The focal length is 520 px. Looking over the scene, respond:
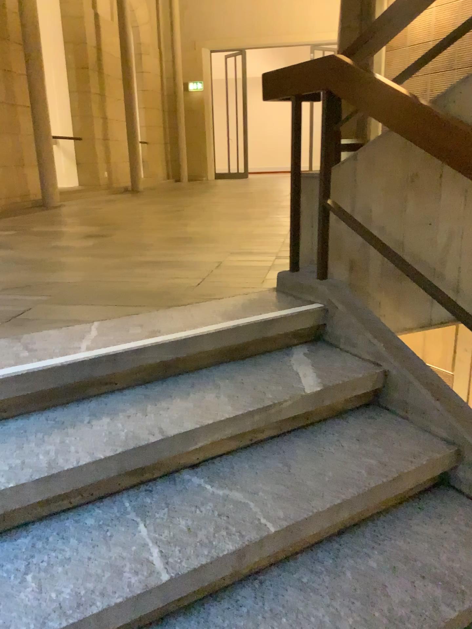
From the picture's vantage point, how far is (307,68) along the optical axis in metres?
2.00

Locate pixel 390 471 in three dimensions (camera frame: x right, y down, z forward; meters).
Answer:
(0.46, 0.48, 1.54)

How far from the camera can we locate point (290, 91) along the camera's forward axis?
210 cm

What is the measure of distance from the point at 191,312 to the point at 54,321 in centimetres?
52

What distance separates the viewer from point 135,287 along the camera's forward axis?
246 cm

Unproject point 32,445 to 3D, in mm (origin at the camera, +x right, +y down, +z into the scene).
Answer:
(-554, 374, 1430)

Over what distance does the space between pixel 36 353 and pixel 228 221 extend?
2975 millimetres

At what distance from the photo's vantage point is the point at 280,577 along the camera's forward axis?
1.36 m

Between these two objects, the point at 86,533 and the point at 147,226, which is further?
the point at 147,226

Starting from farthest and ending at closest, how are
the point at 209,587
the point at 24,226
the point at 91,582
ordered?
the point at 24,226
the point at 209,587
the point at 91,582

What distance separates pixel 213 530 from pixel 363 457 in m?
0.55

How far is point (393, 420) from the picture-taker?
6.01 feet

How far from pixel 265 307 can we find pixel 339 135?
73 cm

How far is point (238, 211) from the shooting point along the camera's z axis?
4.95 metres

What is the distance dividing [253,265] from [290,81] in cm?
101

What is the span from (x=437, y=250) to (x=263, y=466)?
99cm

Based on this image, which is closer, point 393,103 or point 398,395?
point 393,103

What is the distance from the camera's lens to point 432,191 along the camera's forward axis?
186cm

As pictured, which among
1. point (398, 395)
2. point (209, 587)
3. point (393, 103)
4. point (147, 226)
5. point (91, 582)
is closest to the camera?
point (91, 582)

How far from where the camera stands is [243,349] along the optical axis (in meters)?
1.97

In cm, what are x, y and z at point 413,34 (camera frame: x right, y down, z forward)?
(151, -231, 443)

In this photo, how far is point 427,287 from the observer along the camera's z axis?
1902mm
